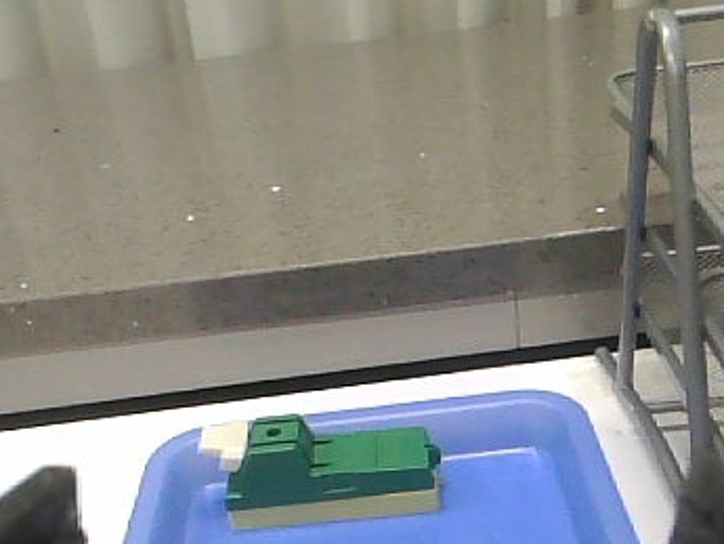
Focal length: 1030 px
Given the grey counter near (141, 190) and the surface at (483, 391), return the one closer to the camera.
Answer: surface at (483, 391)
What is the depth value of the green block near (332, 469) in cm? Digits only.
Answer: 56.9
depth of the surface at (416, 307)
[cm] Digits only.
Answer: 69.6
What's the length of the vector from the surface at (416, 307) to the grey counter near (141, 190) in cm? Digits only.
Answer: 28.0
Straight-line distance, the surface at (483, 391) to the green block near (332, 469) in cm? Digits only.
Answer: 15.3
